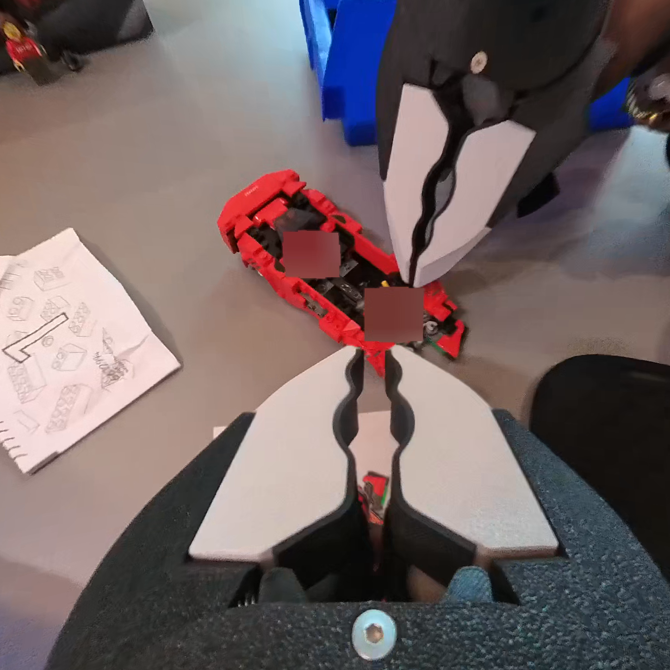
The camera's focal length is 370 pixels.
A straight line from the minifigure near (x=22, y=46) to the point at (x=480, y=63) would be 365 mm long.
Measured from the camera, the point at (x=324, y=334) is 245 mm away.
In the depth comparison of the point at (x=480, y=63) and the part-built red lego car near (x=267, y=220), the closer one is the point at (x=480, y=63).
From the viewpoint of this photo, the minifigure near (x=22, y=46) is 342 mm away.
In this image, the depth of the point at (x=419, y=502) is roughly 67 mm.
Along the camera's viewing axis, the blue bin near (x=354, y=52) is 257 mm out.
